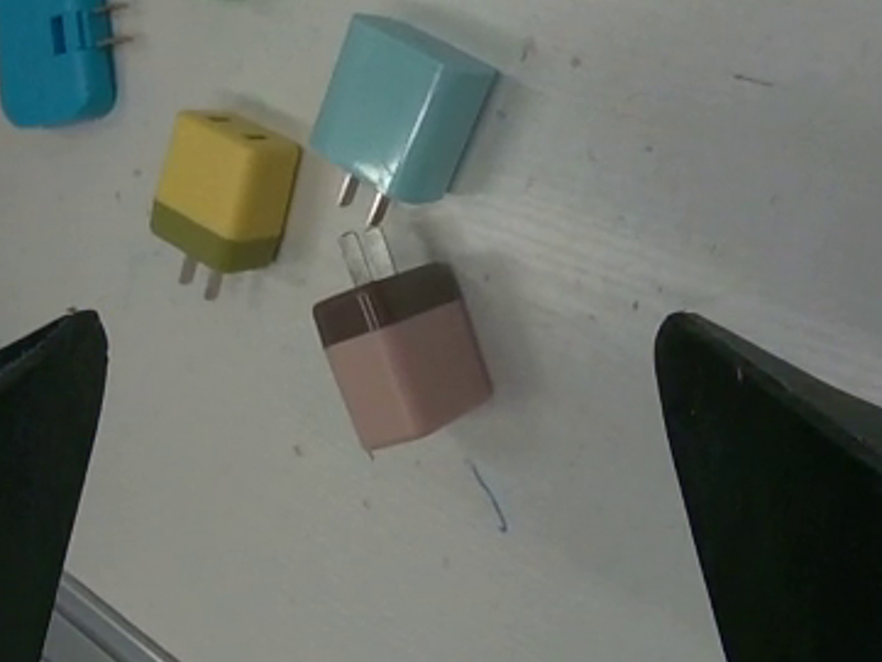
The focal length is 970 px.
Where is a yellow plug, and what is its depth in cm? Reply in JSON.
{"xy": [225, 189], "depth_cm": 30.9}
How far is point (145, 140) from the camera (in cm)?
36.6
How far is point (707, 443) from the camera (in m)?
0.126
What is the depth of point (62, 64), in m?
0.365
